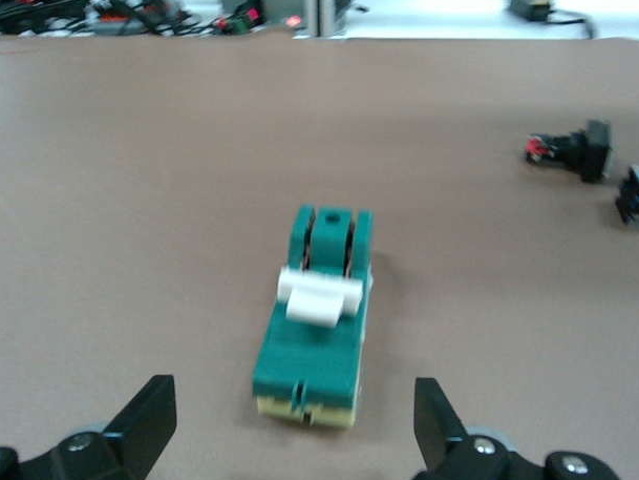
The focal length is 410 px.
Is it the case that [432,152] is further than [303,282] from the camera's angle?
Yes

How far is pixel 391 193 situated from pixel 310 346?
6.87 inches

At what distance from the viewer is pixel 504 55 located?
581 mm

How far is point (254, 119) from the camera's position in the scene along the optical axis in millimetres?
431

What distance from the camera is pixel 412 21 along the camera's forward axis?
0.766m

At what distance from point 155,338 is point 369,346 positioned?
0.378ft

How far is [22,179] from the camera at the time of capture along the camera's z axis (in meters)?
0.348

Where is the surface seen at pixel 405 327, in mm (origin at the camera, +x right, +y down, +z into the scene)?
(47, 48, 222)

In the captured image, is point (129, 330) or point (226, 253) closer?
point (129, 330)

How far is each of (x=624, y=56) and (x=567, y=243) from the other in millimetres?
470

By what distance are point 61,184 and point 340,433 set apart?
0.309 m

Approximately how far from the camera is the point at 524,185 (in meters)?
0.327

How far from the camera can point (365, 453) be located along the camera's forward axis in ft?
0.561

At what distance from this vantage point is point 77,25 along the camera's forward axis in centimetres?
73.8

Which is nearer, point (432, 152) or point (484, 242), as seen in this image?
point (484, 242)

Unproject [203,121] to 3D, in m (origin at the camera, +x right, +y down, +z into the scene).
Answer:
(-0.123, -0.125, 0.429)

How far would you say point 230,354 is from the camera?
21.1 cm
